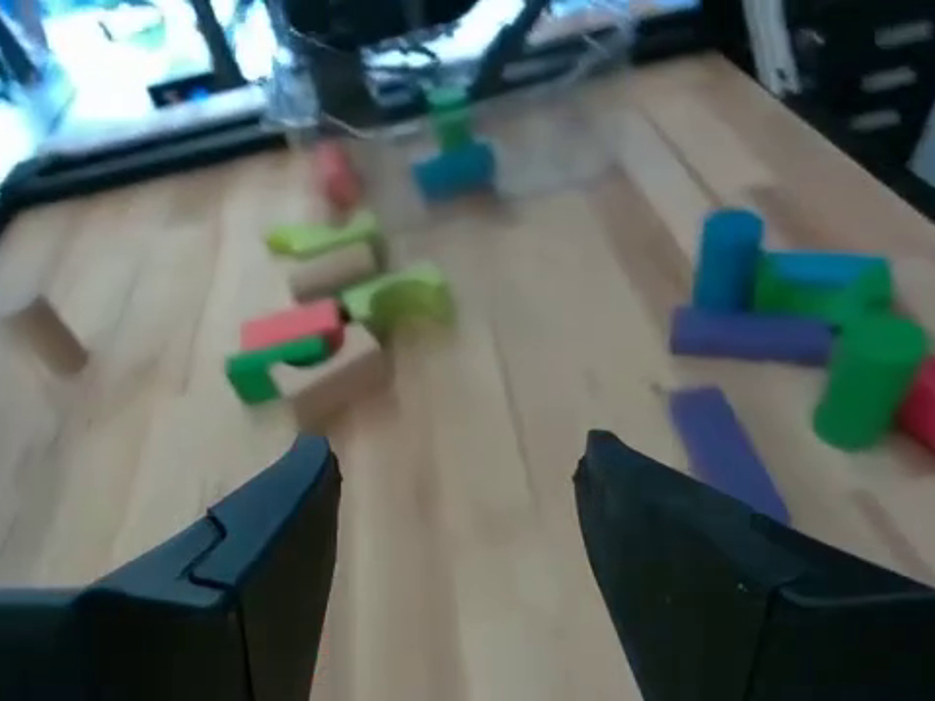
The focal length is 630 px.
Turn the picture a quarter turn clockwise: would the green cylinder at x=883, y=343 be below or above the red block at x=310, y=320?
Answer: Below.
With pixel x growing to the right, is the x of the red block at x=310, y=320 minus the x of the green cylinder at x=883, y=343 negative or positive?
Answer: Negative.
